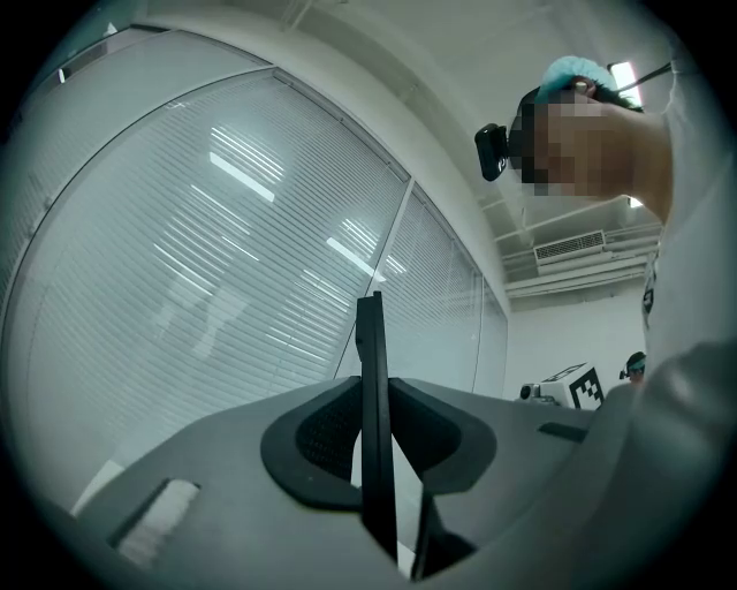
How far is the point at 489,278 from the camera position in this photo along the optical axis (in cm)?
155.4

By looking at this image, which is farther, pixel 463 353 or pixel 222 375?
pixel 463 353

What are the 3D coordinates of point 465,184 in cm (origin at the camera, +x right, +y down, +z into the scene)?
(113.2, -127.7, 166.9)

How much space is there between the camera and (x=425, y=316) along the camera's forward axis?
0.819 metres

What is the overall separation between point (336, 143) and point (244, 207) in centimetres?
57.0

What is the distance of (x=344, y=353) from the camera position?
50.3cm

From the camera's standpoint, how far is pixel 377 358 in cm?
10.9

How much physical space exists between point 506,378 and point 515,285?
3.810 ft

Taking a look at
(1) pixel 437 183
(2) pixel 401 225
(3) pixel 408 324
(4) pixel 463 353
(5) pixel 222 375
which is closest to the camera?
(5) pixel 222 375

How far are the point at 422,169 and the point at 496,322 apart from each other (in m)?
1.573

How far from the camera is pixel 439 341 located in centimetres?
85.6

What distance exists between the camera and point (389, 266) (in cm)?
72.9

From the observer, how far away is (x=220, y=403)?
308 millimetres

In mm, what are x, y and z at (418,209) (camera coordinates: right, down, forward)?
(303, -517, 967)

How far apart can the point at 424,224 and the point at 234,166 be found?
3.123 feet

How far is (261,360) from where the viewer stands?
39.7cm

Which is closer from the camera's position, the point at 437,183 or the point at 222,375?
the point at 222,375

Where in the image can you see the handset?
[369,392]
